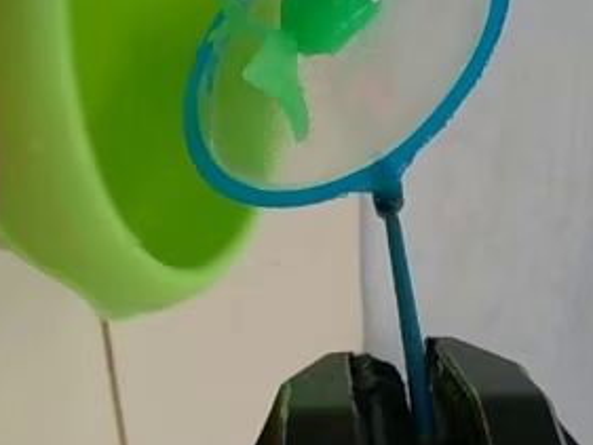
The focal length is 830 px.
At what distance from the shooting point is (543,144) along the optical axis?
65.5 centimetres

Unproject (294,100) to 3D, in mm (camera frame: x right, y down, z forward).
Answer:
(0, -24, 169)

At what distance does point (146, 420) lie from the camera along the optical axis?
0.377 metres

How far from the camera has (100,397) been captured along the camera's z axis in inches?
13.39

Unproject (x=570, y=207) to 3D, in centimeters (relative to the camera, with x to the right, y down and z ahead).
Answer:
(22.2, -1.2, 66.5)

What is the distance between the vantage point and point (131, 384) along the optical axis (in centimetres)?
36.4

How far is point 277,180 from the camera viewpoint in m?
0.167

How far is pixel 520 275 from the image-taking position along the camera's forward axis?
27.45 inches

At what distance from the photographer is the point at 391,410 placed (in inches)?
3.08

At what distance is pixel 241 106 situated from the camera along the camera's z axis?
17.1 cm

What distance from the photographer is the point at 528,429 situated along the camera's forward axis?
0.222 ft

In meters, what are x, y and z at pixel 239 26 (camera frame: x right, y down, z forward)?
(-0.012, -0.040, 0.176)
